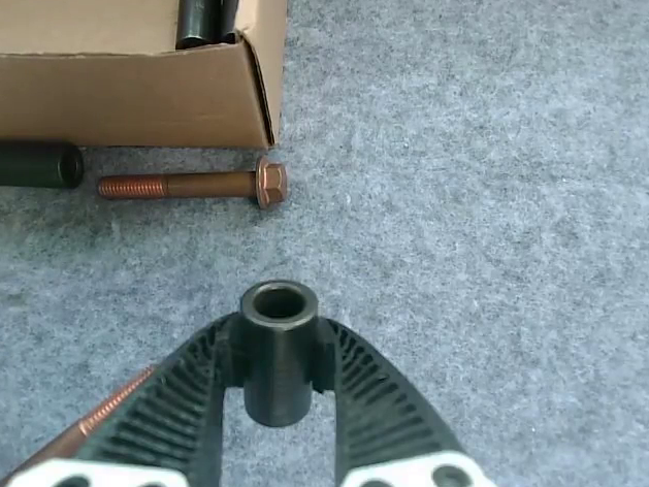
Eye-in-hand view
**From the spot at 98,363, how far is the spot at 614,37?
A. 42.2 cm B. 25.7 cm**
B

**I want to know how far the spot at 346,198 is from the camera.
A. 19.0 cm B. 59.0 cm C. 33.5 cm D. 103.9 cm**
A

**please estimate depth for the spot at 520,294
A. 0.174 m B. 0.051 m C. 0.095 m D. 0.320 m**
A

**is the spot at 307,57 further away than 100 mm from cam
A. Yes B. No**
A

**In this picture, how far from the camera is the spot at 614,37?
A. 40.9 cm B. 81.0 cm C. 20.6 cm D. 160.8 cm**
C

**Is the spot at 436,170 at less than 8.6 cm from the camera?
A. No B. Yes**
A

